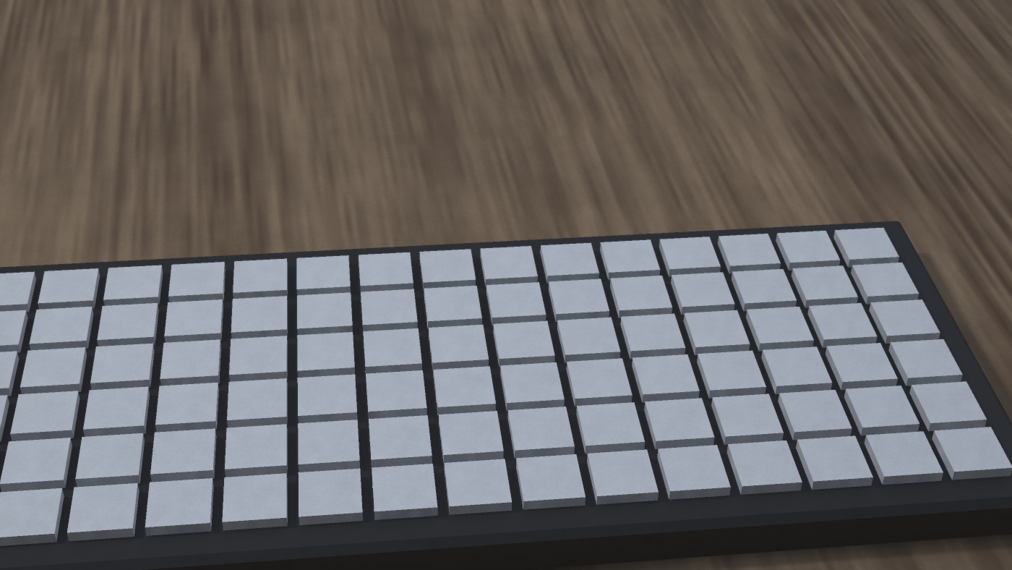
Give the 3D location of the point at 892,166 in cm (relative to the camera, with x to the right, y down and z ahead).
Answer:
(13.9, -4.3, 55.4)

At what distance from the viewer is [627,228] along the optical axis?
1.706 feet

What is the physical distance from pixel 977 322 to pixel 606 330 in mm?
124

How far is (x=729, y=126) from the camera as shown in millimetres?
574

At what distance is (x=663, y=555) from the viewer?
39.6 centimetres

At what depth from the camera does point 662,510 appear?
0.395 metres

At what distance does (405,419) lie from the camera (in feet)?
1.365

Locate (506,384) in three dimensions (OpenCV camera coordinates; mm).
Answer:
(0, 28, 428)

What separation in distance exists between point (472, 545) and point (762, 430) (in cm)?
8.7

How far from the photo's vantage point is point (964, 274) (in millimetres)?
502

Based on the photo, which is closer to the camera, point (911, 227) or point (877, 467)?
point (877, 467)

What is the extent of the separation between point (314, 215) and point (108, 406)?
0.415ft

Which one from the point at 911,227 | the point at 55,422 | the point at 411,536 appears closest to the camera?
the point at 411,536

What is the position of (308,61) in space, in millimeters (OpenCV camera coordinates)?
(-78, -88, 608)

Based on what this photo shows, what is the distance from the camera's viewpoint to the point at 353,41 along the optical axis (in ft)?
2.042

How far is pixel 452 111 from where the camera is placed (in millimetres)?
579

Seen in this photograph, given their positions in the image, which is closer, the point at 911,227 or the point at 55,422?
the point at 55,422

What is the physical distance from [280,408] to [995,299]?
23.2cm

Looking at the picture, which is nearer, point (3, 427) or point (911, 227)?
point (3, 427)

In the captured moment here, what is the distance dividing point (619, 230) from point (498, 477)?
0.144m

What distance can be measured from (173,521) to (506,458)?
8.8 cm

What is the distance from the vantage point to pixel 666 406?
1.385 feet

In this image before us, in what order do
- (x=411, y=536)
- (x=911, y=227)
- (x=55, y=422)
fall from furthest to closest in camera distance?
(x=911, y=227)
(x=55, y=422)
(x=411, y=536)
